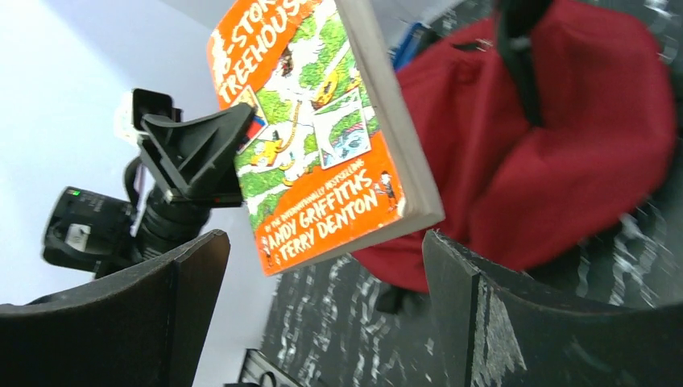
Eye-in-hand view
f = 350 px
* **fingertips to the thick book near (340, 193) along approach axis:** 5.2 cm
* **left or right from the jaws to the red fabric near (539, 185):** right
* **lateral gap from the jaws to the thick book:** right by 0.7 cm
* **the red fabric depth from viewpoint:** 27.3 cm
